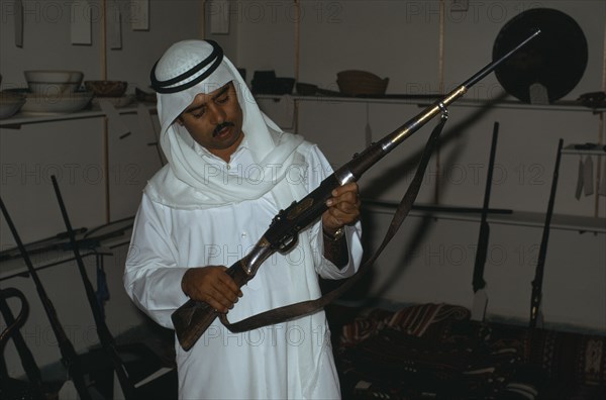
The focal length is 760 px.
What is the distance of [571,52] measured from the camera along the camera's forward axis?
12.9 feet

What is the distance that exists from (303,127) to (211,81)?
2818mm

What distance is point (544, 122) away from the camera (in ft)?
13.2

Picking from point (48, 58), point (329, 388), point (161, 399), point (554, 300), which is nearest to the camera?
point (329, 388)

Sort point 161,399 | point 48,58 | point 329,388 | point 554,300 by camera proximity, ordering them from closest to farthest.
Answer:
1. point 329,388
2. point 161,399
3. point 48,58
4. point 554,300

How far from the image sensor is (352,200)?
1633mm

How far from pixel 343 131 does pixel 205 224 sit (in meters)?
2.73

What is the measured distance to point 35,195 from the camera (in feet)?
10.6

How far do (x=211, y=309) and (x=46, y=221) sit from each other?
1.82 m

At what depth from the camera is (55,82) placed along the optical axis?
3.11 m

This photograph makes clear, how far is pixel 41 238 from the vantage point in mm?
3266

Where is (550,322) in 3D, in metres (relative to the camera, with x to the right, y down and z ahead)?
(1.33, 0.66, 4.08)

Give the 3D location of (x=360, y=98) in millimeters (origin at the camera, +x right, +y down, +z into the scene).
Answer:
(319, -568, 4250)

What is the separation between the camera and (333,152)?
4512 millimetres

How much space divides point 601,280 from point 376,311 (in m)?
1.21

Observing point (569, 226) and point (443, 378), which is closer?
point (443, 378)

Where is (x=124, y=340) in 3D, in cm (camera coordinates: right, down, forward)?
(-89, 71, 380)

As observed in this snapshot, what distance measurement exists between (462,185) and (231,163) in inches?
104

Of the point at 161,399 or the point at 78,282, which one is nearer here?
the point at 161,399

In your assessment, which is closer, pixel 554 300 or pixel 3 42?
pixel 3 42

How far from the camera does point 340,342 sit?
3566 mm

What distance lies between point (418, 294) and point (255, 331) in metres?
2.73

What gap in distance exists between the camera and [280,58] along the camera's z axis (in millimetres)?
4727
